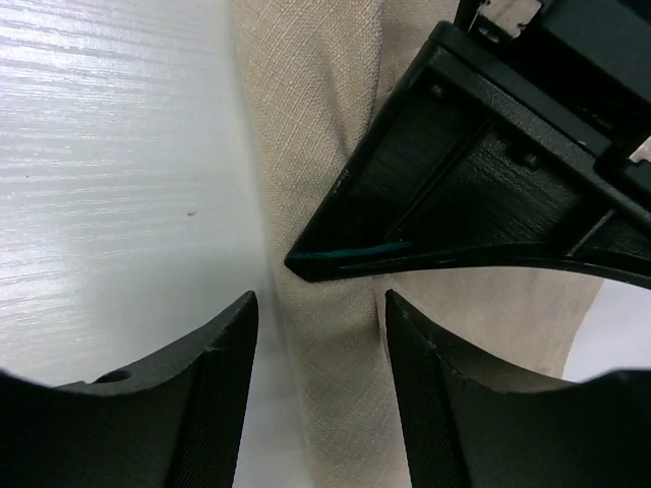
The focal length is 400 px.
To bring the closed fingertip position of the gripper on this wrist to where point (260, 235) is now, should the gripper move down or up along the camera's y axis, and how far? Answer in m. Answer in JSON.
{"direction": "up", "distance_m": 0.024}

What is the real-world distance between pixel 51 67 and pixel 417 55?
0.104m

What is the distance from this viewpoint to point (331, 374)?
16.3 cm

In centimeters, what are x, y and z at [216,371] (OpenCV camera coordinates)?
(-2.4, 2.9, 9.0)

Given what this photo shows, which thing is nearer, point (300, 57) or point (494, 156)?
point (494, 156)

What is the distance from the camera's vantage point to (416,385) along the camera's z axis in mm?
97

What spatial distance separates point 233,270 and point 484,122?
0.320 ft

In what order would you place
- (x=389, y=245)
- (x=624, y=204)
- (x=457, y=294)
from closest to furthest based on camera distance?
(x=624, y=204), (x=389, y=245), (x=457, y=294)

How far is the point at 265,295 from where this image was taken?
155 mm

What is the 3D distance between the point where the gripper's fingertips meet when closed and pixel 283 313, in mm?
17

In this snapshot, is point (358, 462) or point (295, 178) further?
point (358, 462)

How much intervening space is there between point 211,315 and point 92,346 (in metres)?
0.039

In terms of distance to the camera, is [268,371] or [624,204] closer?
[624,204]

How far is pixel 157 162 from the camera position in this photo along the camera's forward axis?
0.430ft

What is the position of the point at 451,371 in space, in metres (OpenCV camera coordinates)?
(0.025, 0.025, 0.077)

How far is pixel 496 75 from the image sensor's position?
89mm

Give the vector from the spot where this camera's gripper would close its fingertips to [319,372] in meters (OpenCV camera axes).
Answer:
(0.000, 0.031, 0.012)

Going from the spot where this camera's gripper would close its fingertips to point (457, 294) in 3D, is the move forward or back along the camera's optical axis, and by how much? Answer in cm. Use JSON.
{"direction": "forward", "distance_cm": 4.8}

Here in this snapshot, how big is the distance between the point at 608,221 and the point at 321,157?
3.38 inches

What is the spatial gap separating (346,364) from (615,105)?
0.125 metres

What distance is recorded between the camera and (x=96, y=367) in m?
0.131

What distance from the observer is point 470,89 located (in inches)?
3.60

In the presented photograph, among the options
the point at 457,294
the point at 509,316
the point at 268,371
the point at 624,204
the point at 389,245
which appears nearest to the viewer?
the point at 624,204

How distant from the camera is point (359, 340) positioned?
16.5cm

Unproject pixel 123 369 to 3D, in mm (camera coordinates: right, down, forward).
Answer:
(-41, 26, 81)

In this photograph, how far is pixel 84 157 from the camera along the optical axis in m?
0.121

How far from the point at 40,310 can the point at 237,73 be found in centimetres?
10.0
